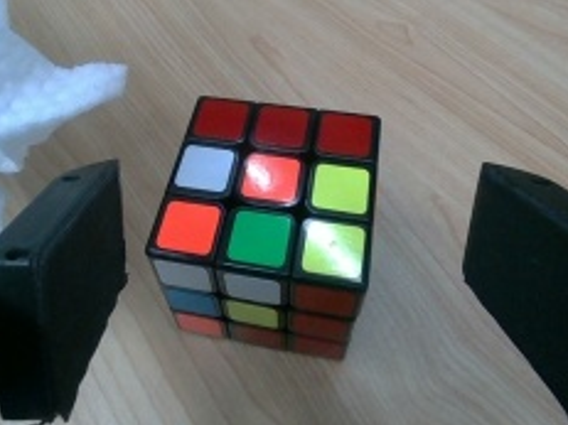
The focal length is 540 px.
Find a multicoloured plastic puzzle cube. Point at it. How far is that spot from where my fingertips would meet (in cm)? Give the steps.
Where the fingertips would meet: pixel (284, 205), depth ≈ 11.2 cm
Multicoloured plastic puzzle cube: pixel (259, 244), depth ≈ 13.3 cm
Ahead = object depth - fingertip depth = 13.3 - 11.2 = 2.1 cm
Right of the fingertips ≈ -0.5 cm
Down from the fingertips ≈ 1.1 cm
Total distance = sqrt(ahead^2 + right^2 + down^2) = sqrt(2.1^2 + (-0.5)^2 + 1.1^2) = 2.4 cm
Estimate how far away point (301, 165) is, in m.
0.146
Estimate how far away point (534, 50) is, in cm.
24.7
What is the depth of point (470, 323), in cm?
17.5
